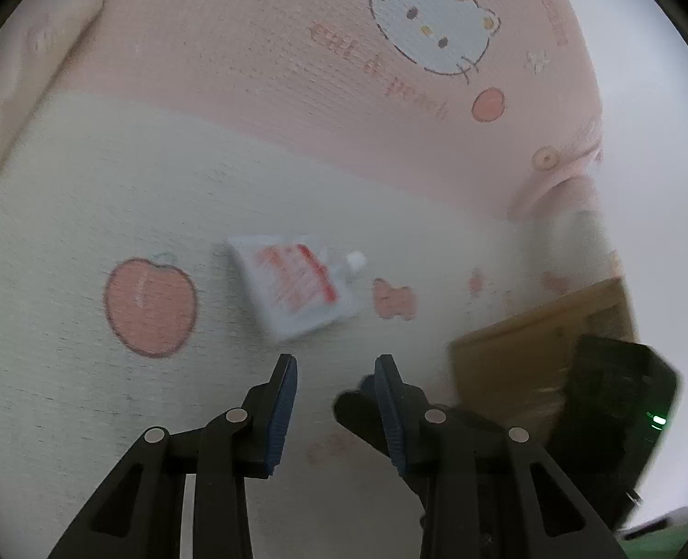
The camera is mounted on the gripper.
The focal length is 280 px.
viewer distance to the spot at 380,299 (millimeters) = 243
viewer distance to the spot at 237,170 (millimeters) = 194
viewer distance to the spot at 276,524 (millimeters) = 120
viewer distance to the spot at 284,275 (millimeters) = 184
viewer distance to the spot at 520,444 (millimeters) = 59
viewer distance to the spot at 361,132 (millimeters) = 293
